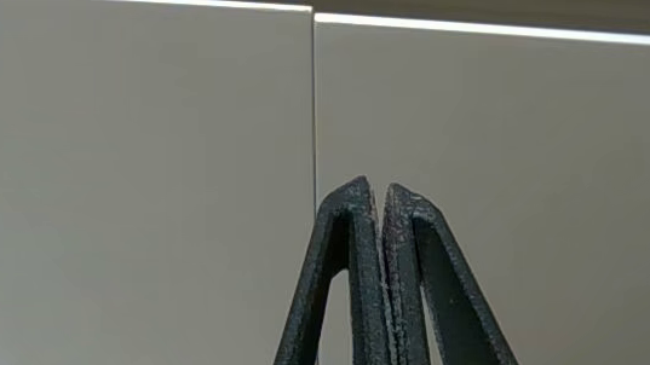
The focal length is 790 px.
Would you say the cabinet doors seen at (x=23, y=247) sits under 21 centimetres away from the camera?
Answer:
no
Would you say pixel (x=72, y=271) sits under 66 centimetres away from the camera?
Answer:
yes
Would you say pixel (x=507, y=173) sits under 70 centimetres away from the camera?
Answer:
yes
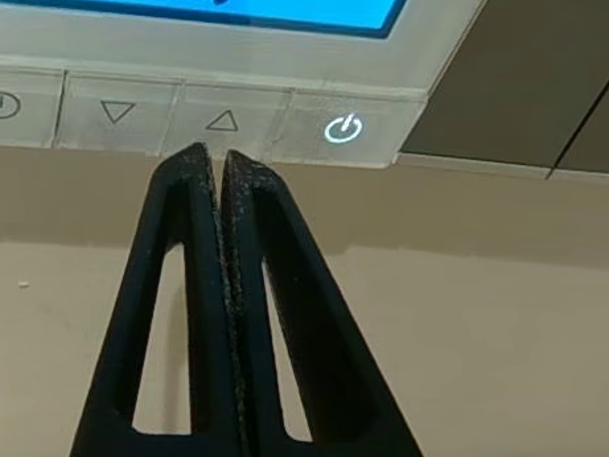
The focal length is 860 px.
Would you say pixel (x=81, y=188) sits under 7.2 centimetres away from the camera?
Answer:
no
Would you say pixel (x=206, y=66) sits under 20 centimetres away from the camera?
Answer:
yes
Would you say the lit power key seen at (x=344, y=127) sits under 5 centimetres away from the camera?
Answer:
no
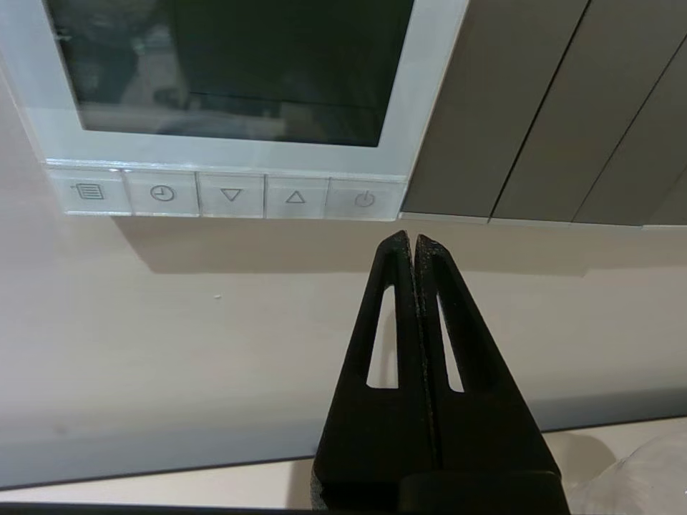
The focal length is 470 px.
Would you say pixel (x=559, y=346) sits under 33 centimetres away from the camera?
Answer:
yes
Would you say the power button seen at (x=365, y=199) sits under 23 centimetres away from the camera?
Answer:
yes
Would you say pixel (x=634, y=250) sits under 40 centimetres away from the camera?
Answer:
yes
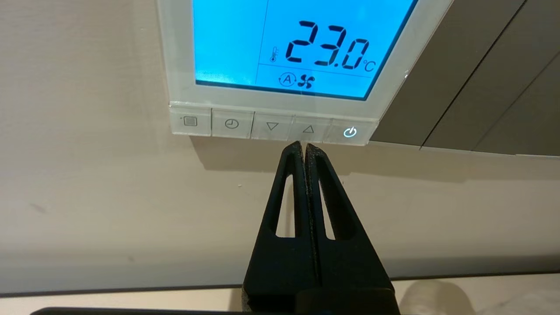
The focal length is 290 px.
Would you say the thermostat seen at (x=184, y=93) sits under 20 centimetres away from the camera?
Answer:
yes
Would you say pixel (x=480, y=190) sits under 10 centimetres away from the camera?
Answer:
no
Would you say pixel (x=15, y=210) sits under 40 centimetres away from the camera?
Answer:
yes
